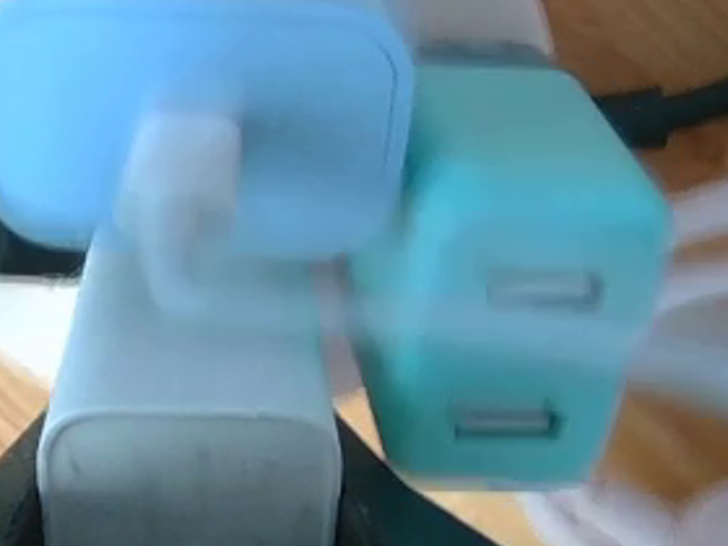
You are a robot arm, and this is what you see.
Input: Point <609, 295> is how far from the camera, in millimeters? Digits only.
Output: 109
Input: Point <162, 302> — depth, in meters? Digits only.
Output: 0.111
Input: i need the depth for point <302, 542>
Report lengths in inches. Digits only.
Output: 4.0
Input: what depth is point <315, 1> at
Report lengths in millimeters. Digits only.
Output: 97
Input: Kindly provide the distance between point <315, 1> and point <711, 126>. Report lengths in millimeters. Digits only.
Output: 123
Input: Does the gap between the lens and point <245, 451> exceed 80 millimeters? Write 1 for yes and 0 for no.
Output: 1
